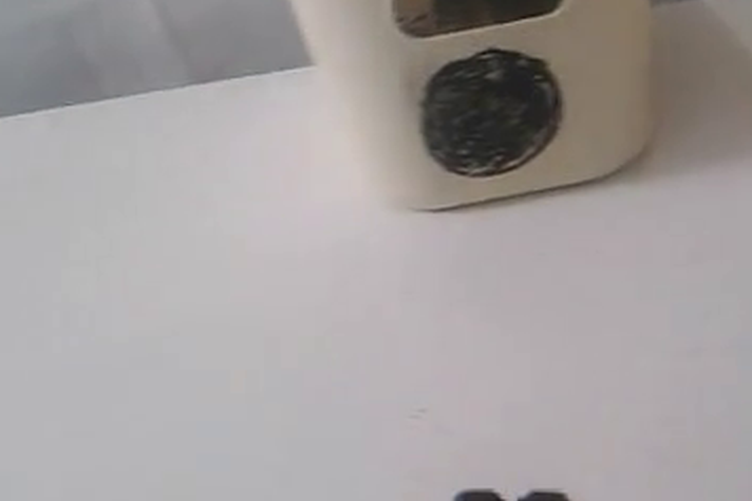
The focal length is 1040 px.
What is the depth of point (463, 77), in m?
0.46
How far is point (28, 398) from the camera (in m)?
0.44
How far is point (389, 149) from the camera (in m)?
0.49
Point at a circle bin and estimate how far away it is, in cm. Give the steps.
Pixel: (480, 41)
Edge pixels: (296, 19), (649, 19)
Span in the image = 649 - 296 = 353 px
Actual span: about 16.1 cm
Distance from the camera = focal length * actual span / span in the image = 1040 * 16.1 / 353 = 47.4 cm
